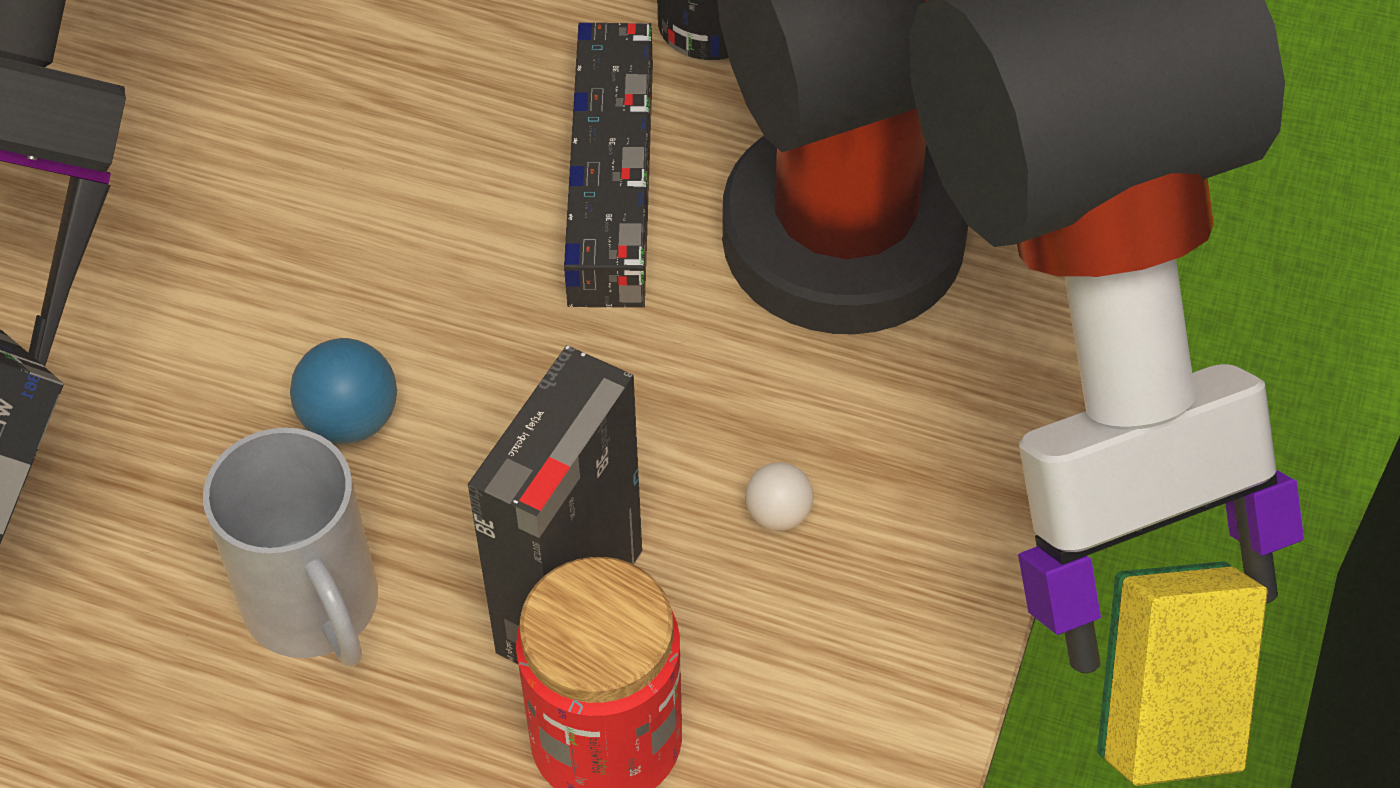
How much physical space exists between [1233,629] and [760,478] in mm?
269

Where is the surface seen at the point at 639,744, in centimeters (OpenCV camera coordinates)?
(-2.8, 16.4, 105.8)

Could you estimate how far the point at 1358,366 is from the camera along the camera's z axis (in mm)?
2159

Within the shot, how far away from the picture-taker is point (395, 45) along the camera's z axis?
1.397m

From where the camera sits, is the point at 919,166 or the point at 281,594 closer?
the point at 281,594

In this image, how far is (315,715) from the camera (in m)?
1.138

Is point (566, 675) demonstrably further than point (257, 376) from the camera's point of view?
No

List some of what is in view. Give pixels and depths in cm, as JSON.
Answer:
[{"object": "jar", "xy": [601, 676], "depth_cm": 101.2}, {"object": "ball", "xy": [343, 390], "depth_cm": 118.7}]

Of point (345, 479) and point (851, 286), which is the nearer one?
point (345, 479)

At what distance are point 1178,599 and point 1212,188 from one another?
1.348 meters

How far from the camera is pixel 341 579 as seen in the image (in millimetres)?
1114

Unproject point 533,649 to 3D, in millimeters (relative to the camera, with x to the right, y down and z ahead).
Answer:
(-75, 115, 1020)

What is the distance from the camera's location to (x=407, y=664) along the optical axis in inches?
45.42

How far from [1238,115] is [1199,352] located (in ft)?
4.243

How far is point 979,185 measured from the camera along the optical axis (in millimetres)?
932

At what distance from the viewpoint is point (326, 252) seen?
1305 mm

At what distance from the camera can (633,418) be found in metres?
1.083

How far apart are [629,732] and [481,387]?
0.276 m
